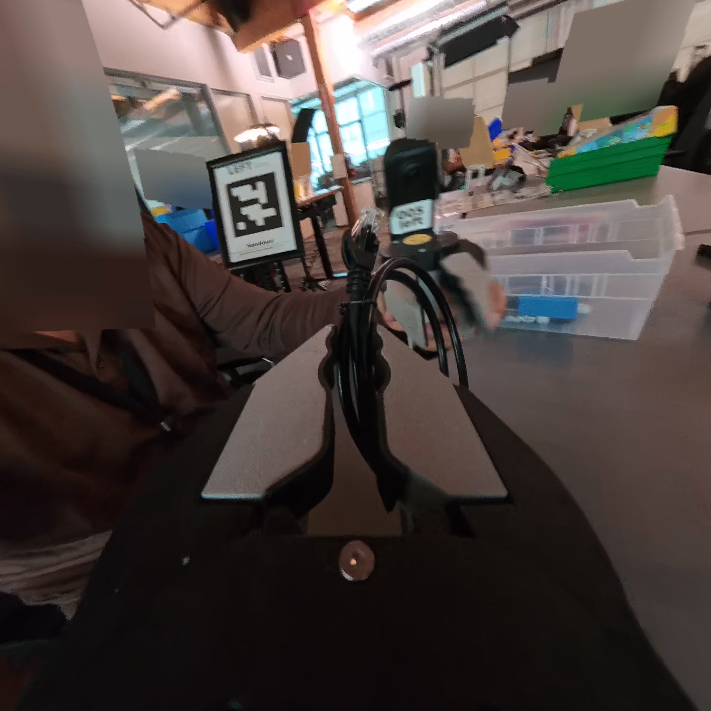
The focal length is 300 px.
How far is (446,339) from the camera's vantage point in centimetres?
29.0

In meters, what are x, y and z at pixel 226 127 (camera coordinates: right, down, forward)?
(-1.860, -3.290, 4.312)

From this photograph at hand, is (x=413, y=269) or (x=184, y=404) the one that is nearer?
(x=413, y=269)

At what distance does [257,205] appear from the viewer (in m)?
0.827

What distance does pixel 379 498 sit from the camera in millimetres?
240

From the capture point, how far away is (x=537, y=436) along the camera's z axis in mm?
253

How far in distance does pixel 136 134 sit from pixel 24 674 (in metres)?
5.276

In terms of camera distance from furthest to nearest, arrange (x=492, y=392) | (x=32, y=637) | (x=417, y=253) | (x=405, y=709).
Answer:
1. (x=32, y=637)
2. (x=492, y=392)
3. (x=417, y=253)
4. (x=405, y=709)

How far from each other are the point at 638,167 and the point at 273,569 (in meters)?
1.325

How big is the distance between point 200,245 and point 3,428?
1.834 m

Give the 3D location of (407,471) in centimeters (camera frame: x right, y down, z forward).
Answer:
(1.2, 2.7, 6.8)

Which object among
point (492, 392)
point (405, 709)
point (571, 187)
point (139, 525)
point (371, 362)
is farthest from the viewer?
point (571, 187)

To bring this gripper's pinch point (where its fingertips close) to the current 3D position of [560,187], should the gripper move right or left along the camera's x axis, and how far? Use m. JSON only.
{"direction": "right", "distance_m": 0.680}

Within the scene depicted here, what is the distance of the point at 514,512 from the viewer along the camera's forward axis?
61mm

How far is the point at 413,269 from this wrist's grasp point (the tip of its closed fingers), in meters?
0.045

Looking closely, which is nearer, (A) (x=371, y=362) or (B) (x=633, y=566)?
(A) (x=371, y=362)

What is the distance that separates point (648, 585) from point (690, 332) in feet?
0.938

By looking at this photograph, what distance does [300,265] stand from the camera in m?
4.201

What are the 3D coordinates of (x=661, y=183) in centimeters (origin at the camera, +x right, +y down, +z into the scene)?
(81.5, -45.9, 79.6)

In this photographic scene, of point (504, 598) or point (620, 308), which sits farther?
point (620, 308)

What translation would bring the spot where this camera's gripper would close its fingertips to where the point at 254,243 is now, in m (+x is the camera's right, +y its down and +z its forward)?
(-0.284, -0.301, 0.688)

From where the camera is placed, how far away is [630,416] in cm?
25.0

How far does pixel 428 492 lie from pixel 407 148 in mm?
261

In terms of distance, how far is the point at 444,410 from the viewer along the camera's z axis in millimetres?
86

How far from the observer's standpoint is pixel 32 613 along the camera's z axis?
16.15 inches

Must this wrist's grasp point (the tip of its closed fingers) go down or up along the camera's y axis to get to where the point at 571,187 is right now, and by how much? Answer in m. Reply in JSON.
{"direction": "up", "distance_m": 0.534}

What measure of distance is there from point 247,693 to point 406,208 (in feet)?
1.008
